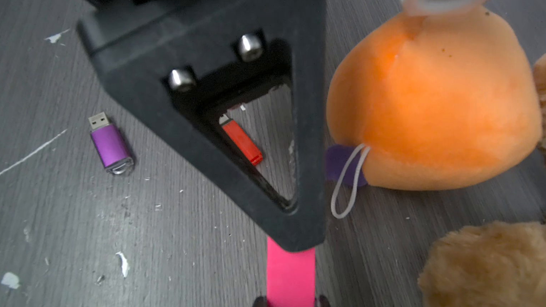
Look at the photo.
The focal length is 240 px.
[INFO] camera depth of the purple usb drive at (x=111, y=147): 17.2 centimetres
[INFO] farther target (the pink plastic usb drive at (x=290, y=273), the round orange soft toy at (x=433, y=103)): The round orange soft toy
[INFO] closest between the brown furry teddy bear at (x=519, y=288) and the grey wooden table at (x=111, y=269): The brown furry teddy bear
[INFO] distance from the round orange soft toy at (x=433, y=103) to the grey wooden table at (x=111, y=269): 20.2 centimetres
